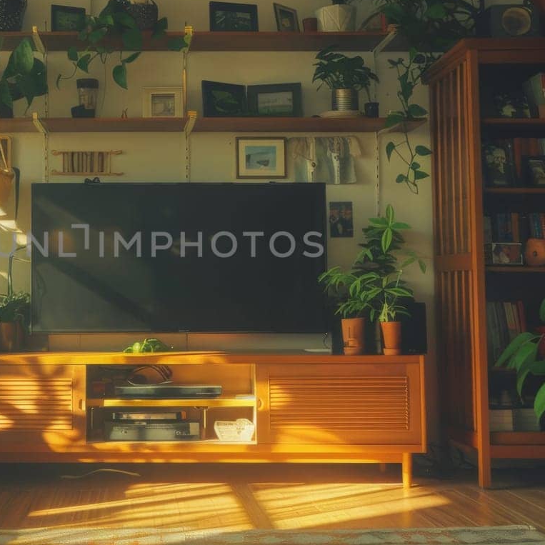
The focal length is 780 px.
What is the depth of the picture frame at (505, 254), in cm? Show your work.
Endpoints: (485, 253), (523, 253)
Physical size: about 15.6 cm
Size in pixels = 523 - 485 = 38 px
Distance = focal length * physical size / size in pixels = 780 * 15.6 / 38 = 320.2 cm
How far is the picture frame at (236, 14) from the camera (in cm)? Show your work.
Endpoints: (208, 16), (258, 16)
Physical size: about 23.0 cm
Size in pixels = 258 - 208 = 50 px
Distance = focal length * physical size / size in pixels = 780 * 23.0 / 50 = 358.8 cm
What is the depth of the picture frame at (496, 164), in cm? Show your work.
Endpoints: (501, 141), (501, 187)
Physical size: about 19.3 cm
Size in pixels = 187 - 141 = 46 px
Distance = focal length * physical size / size in pixels = 780 * 19.3 / 46 = 327.3 cm
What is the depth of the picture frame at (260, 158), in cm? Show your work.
Endpoints: (235, 158), (286, 158)
Physical size: about 23.5 cm
Size in pixels = 286 - 235 = 51 px
Distance = focal length * physical size / size in pixels = 780 * 23.5 / 51 = 359.4 cm
